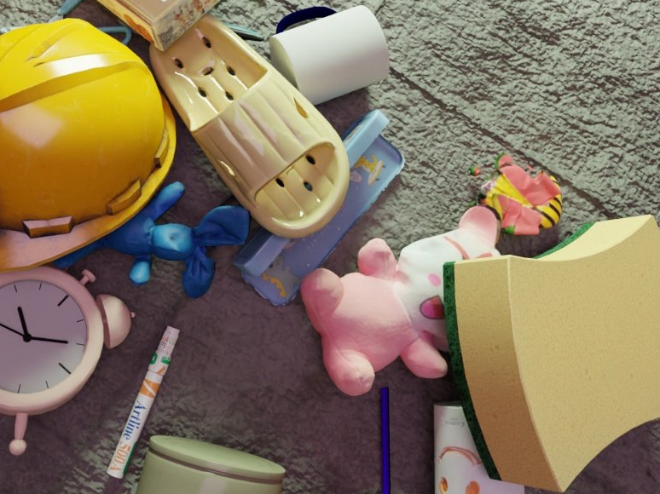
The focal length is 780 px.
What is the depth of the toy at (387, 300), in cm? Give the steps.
Opposite edges: (307, 317), (499, 253)
Physical size parallel to the image plane ≈ 19.6 cm
Size in pixels = sqrt((499 - 307)^2 + (317 - 253)^2) = 202 px
Depth = focal length * physical size / size in pixels = 780 * 19.6 / 202 = 75.7 cm
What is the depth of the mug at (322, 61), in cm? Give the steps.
Opposite edges: (273, 65), (387, 43)
Physical size parallel to the image plane ≈ 11.8 cm
Size in pixels = sqrt((387 - 273)^2 + (65 - 43)^2) = 116 px
Depth = focal length * physical size / size in pixels = 780 * 11.8 / 116 = 79.3 cm
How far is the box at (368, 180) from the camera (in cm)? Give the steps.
Opposite edges: (389, 121), (244, 281)
Physical size parallel to the image plane ≈ 21.3 cm
Size in pixels = sqrt((389 - 244)^2 + (281 - 121)^2) = 216 px
Depth = focal length * physical size / size in pixels = 780 * 21.3 / 216 = 76.9 cm
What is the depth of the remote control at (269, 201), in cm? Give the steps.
Opposite edges: (217, 169), (325, 169)
Physical size parallel to the image plane ≈ 10.6 cm
Size in pixels = 325 - 217 = 108 px
Depth = focal length * physical size / size in pixels = 780 * 10.6 / 108 = 76.6 cm
